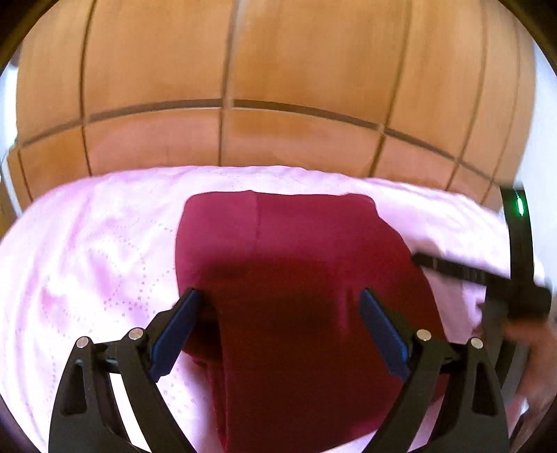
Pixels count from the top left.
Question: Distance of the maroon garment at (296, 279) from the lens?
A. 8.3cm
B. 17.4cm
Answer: B. 17.4cm

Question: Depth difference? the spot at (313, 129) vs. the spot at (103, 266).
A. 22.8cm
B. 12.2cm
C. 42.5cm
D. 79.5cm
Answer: A. 22.8cm

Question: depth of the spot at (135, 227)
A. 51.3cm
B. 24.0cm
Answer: B. 24.0cm

